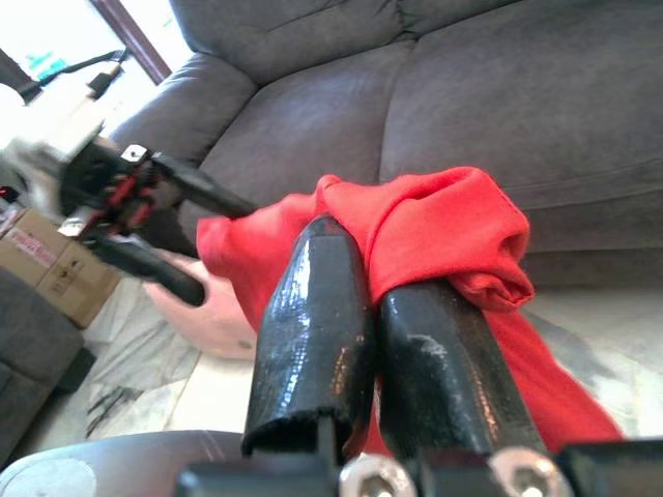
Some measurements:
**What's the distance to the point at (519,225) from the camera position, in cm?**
6.8 cm

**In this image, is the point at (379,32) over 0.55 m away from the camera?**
yes

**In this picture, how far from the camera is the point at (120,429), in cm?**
115.0 cm

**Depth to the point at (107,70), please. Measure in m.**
0.235 m

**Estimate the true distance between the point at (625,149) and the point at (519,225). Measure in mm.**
604 mm

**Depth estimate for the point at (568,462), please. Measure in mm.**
53 mm

